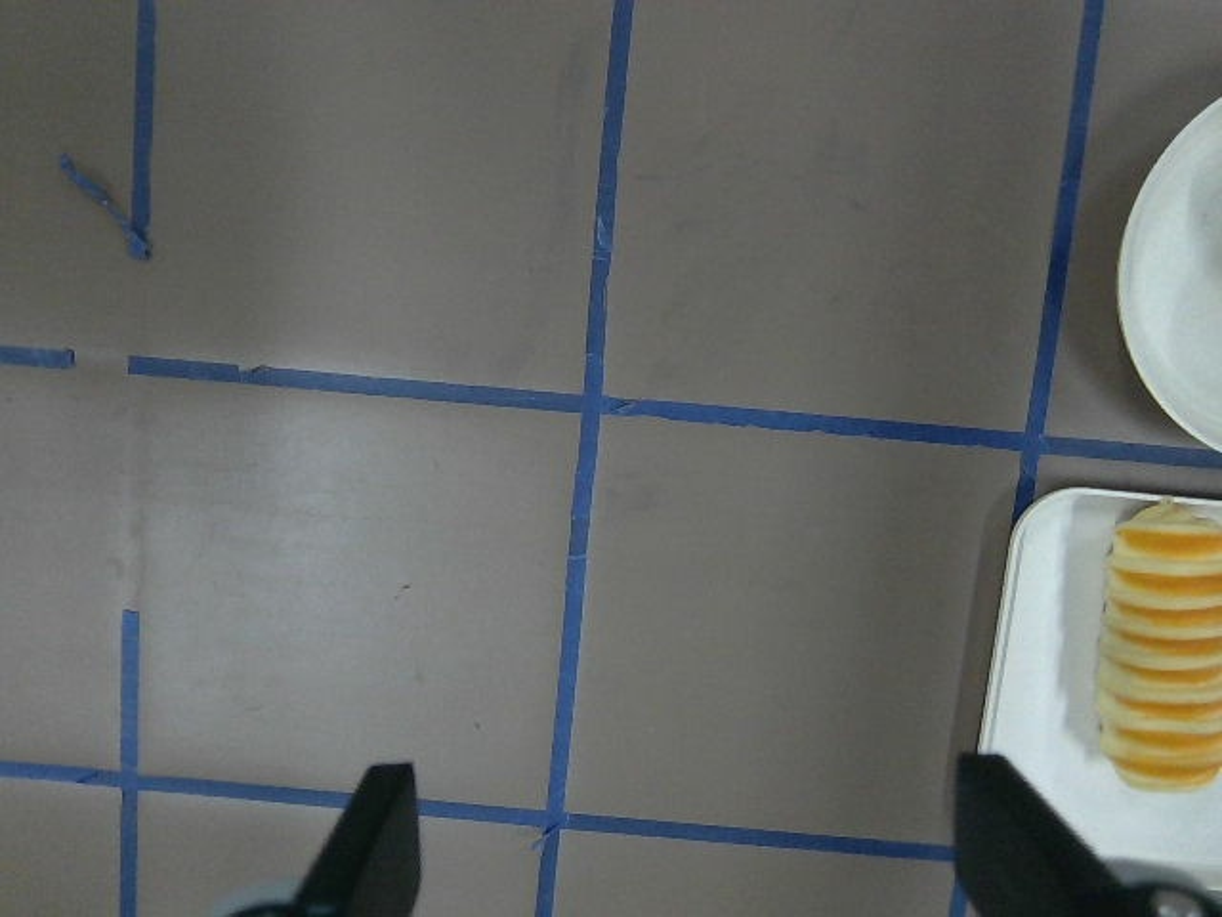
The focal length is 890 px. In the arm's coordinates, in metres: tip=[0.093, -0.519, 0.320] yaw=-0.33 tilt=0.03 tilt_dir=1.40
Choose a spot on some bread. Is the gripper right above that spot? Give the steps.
Bread: pixel (1159, 644)
Spot straight below the gripper: (645, 526)
Offset right in the picture: about 0.260 m
Offset up in the picture: about -0.061 m
Picture right, in the arm's axes = (cos(yaw), sin(yaw)) = (cos(-0.33), sin(-0.33)) = (0.946, -0.324)
Picture up, in the arm's axes = (-sin(yaw), cos(yaw)) = (0.324, 0.946)
Move = offset right * picture right + offset up * picture up = 0.260 * (0.946, -0.324) + (-0.061) * (0.324, 0.946) = (0.226, -0.142) m
New position = tip + move = (0.093, -0.519) + (0.226, -0.142) = (0.319, -0.661) m
Length of the move = sqrt(0.226^2 + (-0.142)^2) = 0.267 m
Lined up (within 0.02 m)? 0.267 >= 0.02, so no
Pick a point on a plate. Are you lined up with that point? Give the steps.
Plate: pixel (1041, 725)
Spot straight below the gripper: (645, 526)
Offset right in the picture: about 0.219 m
Offset up in the picture: about -0.116 m
Picture right, in the arm's axes = (cos(yaw), sin(yaw)) = (cos(-0.33), sin(-0.33)) = (0.946, -0.324)
Picture up, in the arm's axes = (-sin(yaw), cos(yaw)) = (0.324, 0.946)
Move = offset right * picture right + offset up * picture up = 0.219 * (0.946, -0.324) + (-0.116) * (0.324, 0.946) = (0.170, -0.181) m
New position = tip + move = (0.093, -0.519) + (0.170, -0.181) = (0.263, -0.700) m
Length of the move = sqrt(0.170^2 + (-0.181)^2) = 0.248 m
Lined up (within 0.02 m)? 0.248 >= 0.02, so no
